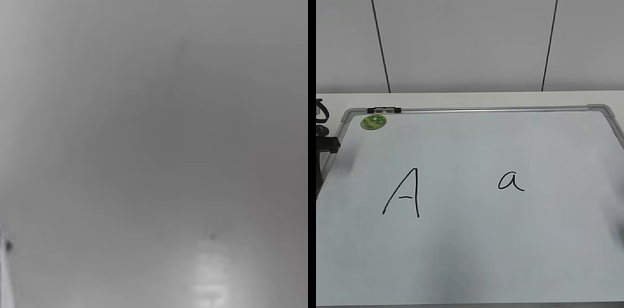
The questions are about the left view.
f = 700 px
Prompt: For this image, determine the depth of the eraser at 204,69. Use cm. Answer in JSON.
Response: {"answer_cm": 9.0}

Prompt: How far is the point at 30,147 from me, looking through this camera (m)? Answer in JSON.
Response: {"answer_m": 0.097}

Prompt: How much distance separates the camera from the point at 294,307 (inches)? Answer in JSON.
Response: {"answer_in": 4.0}

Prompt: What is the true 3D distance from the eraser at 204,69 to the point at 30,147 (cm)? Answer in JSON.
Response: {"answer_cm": 2.6}

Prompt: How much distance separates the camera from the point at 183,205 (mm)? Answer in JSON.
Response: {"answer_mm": 97}

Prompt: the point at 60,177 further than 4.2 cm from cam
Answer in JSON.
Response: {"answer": true}

